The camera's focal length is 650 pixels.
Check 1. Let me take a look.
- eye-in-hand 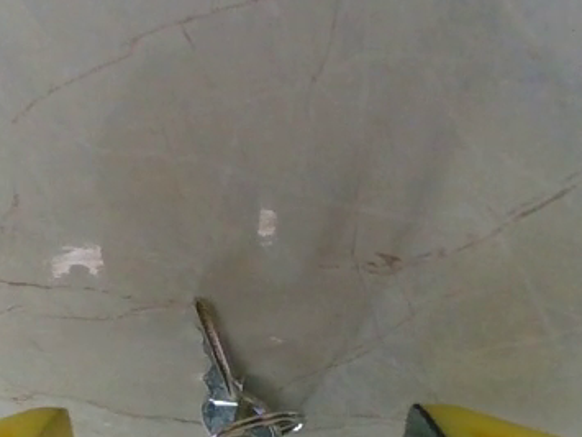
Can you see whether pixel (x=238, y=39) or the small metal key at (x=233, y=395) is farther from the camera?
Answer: small metal key at (x=233, y=395)
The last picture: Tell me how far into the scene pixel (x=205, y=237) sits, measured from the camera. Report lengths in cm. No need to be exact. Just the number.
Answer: 9
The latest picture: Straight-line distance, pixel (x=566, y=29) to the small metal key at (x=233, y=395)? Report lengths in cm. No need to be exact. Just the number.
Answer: 7
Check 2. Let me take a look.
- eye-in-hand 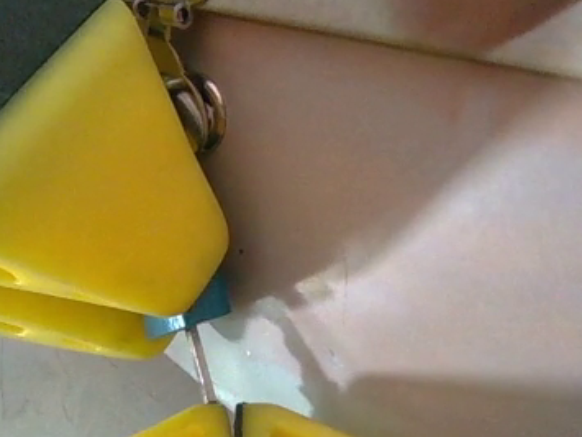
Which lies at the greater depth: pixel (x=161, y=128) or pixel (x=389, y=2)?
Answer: pixel (x=161, y=128)
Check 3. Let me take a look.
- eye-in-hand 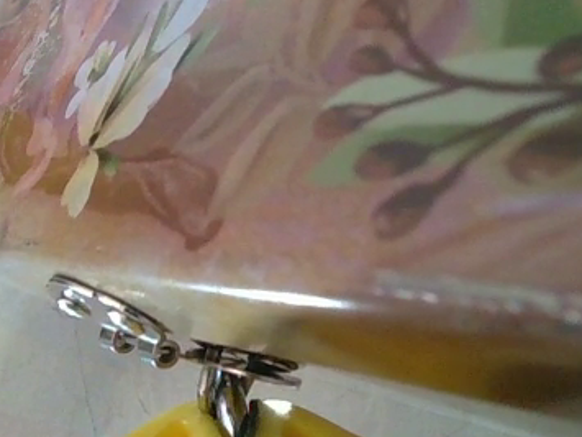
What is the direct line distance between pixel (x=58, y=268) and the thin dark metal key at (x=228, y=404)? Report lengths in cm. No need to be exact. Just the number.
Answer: 3
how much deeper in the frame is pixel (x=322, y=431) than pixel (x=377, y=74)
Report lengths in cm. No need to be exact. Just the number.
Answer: 4
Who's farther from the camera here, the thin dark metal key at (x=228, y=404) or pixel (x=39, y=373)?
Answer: pixel (x=39, y=373)
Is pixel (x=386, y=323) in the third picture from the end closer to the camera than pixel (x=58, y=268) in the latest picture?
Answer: no
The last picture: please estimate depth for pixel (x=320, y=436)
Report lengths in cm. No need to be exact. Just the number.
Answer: 8
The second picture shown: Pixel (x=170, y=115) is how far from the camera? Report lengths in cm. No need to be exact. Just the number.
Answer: 8
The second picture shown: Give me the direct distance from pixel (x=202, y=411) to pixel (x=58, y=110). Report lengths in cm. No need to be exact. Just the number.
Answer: 4
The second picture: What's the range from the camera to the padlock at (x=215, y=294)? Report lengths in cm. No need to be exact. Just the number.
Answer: 10
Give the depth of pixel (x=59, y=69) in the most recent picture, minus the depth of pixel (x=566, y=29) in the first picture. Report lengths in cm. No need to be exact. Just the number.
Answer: 3
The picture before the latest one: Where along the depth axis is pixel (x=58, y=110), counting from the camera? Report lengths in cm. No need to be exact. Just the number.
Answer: 7
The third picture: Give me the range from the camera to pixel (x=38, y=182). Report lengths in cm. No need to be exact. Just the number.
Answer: 9
